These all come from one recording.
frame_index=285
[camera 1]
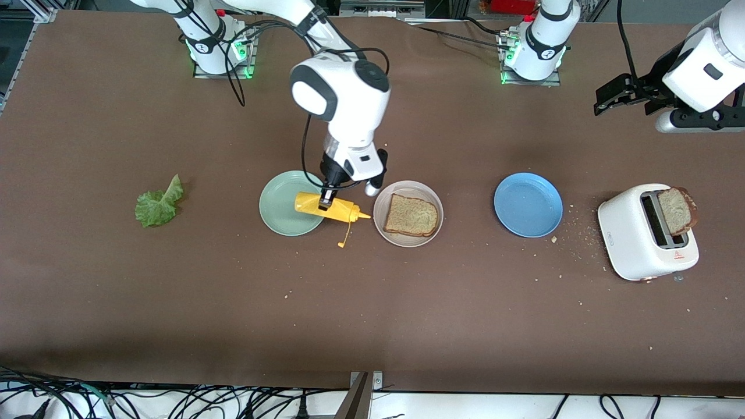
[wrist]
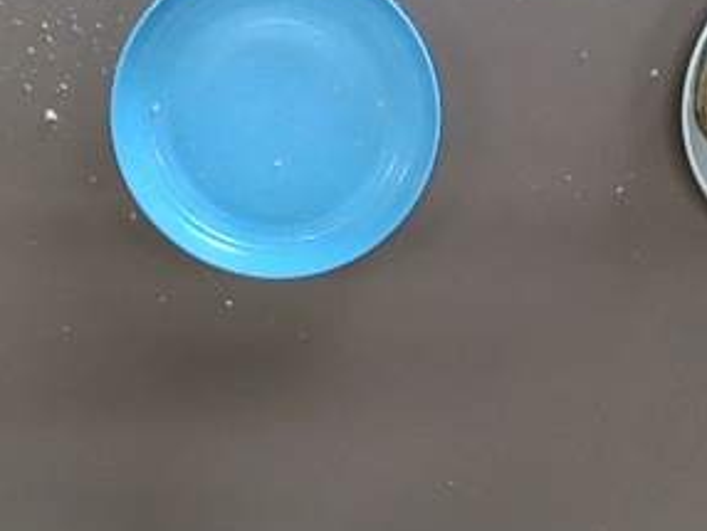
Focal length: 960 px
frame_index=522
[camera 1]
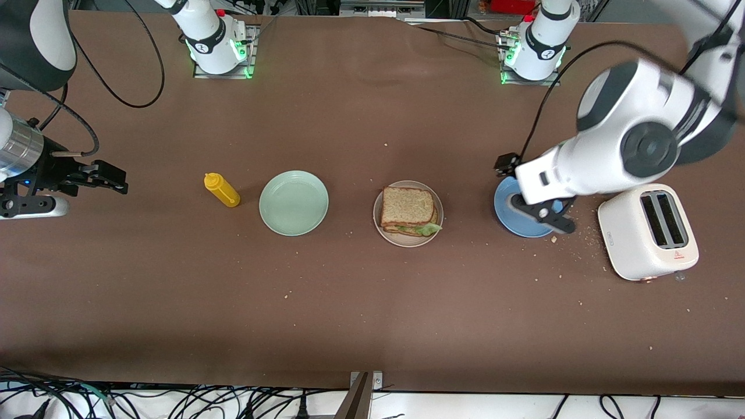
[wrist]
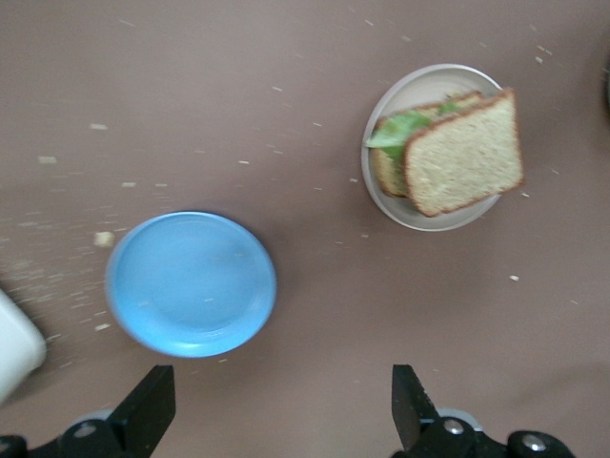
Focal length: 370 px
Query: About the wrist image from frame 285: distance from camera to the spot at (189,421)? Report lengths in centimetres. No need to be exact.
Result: Depth: 65cm.
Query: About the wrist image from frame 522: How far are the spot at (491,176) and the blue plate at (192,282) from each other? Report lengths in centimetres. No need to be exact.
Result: About 39cm.
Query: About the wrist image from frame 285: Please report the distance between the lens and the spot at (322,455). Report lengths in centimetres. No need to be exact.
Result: Around 66cm.
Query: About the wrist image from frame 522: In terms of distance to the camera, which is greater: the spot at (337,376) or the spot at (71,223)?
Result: That's the spot at (337,376).
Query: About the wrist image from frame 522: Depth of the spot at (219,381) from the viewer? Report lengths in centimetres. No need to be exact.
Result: Somewhere near 53cm.
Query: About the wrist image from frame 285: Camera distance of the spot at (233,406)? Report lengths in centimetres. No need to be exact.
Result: I'd say 65cm.
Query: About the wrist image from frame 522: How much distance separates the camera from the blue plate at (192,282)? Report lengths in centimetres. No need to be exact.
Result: I'd say 47cm.
